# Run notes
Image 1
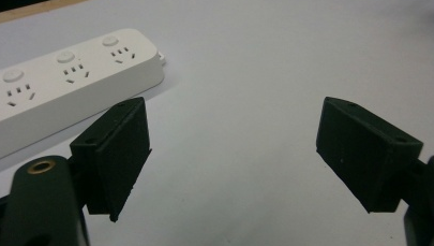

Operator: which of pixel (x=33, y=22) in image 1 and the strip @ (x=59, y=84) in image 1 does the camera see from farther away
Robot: The farther one is pixel (x=33, y=22) in image 1.
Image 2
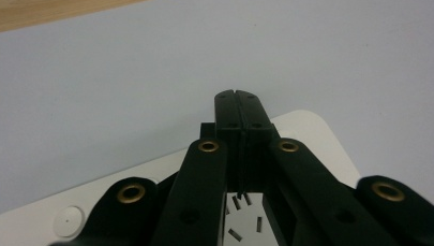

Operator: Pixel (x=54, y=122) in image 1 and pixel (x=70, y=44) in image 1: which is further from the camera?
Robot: My answer is pixel (x=70, y=44) in image 1.
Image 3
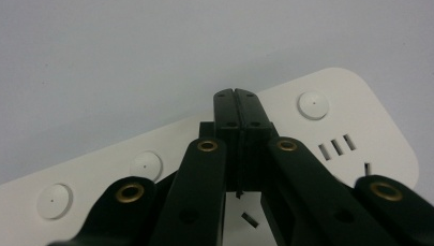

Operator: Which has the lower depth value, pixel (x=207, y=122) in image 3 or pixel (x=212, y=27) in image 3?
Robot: Pixel (x=207, y=122) in image 3, I think.
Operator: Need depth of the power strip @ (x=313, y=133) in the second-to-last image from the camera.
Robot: Estimated at 0.144 m.
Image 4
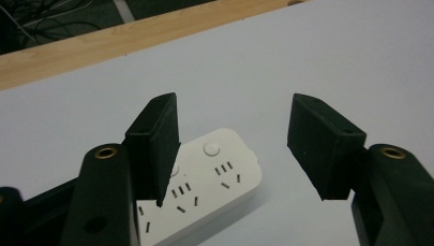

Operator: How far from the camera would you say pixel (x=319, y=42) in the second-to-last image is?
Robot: It's about 0.168 m away.
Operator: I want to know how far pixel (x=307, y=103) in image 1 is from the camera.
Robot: About 0.216 m.
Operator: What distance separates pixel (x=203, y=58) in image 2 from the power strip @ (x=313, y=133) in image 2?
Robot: Straight line: 0.121 m.
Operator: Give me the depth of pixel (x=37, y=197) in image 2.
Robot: Roughly 0.156 m from the viewpoint.
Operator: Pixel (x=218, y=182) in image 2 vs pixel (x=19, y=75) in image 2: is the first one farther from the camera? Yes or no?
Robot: No.
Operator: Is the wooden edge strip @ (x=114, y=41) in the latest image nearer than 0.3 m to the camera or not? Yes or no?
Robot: No.
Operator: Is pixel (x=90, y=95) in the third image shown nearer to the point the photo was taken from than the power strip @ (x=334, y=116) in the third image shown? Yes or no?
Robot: No.
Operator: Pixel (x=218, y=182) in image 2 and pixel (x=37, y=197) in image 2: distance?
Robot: Close to 0.156 m.
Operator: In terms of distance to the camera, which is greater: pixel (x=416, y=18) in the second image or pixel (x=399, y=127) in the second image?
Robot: The farther one is pixel (x=416, y=18) in the second image.
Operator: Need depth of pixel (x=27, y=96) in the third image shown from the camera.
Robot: 0.162 m or so.
